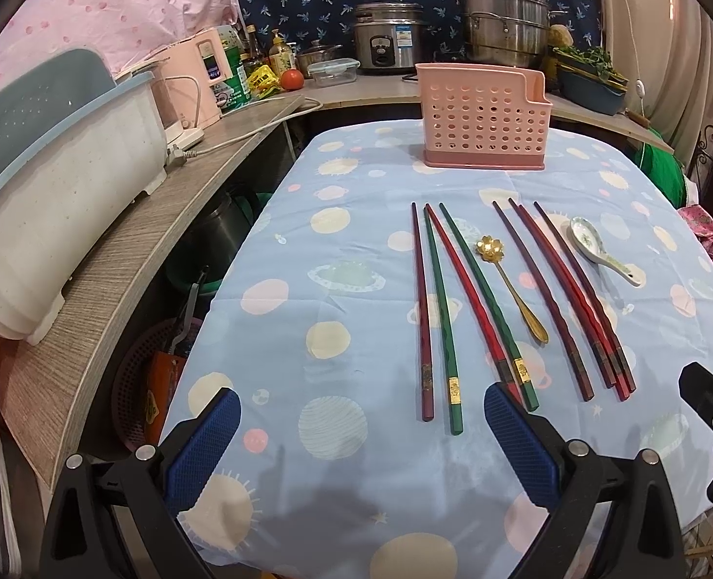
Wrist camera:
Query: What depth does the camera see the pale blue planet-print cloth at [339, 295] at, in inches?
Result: 10.3 inches.
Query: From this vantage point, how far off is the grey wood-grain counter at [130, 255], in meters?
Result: 0.255 meters.
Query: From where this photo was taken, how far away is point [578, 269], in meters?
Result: 0.230 meters.
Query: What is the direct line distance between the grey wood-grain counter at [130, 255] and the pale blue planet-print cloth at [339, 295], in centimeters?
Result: 23.3 centimeters.
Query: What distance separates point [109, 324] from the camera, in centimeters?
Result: 19.4 centimeters.
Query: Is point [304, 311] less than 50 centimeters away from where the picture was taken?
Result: Yes.
